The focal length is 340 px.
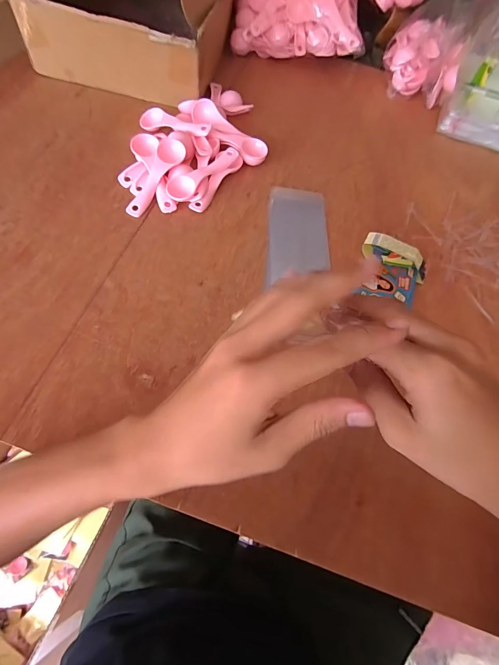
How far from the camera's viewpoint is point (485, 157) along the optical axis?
1.885ft

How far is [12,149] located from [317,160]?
418 millimetres

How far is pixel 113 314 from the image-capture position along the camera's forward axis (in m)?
0.351

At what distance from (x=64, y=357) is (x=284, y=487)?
9.36 inches

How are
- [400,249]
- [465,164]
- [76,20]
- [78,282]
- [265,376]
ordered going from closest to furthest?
[265,376], [78,282], [400,249], [76,20], [465,164]

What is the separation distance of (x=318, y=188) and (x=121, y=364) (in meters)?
0.351

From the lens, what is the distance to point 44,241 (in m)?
0.372

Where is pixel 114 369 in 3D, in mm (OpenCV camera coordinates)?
(-131, 36, 326)

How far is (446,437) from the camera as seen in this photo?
0.182 metres

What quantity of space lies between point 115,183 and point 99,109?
157 mm

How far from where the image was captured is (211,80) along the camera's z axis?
56.1 cm

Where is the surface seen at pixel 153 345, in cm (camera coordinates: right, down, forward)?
(-9.8, 1.4, 34.5)

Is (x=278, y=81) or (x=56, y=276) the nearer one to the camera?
(x=56, y=276)

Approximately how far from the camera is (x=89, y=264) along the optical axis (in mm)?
370

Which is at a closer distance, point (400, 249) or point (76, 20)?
point (400, 249)

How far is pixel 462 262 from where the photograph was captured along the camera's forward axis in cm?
44.4

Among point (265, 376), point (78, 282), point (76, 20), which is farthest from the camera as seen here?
point (76, 20)

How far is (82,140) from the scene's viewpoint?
0.464 m

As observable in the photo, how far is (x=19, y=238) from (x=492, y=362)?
0.549 meters

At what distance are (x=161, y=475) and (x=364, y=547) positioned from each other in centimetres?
20.7

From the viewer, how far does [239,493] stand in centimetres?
29.2

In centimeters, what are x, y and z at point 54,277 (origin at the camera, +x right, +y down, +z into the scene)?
(-21.0, -5.9, 36.2)

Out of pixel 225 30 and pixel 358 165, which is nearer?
pixel 358 165
